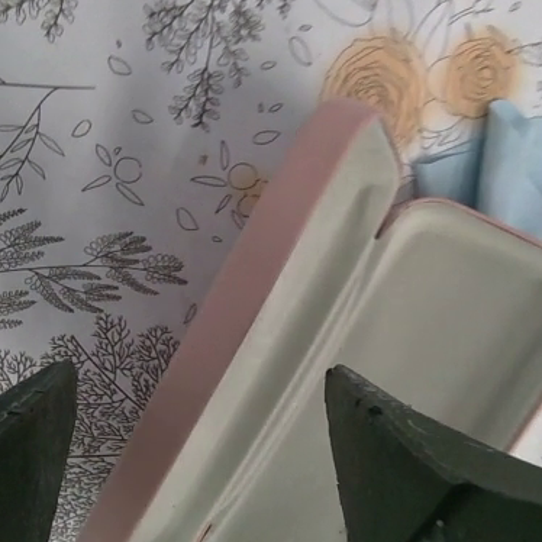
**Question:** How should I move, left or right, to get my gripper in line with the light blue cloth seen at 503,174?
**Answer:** right

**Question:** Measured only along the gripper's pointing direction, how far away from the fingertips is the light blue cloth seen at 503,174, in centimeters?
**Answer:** 8

